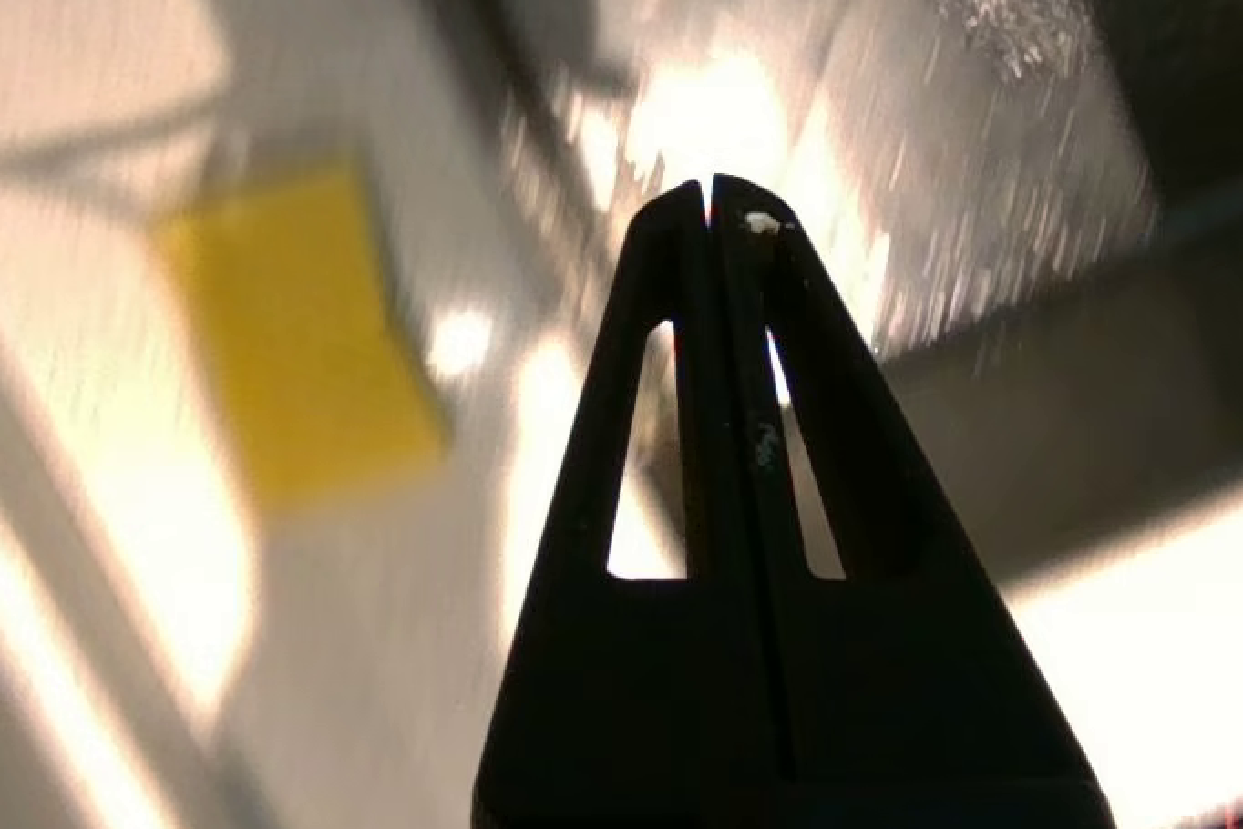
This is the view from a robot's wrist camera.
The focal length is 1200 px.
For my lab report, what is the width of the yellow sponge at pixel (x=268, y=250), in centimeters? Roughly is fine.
around 5 centimeters
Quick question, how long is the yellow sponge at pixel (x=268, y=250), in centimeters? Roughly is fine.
around 9 centimeters
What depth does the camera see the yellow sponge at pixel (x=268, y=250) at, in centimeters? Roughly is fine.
around 33 centimeters
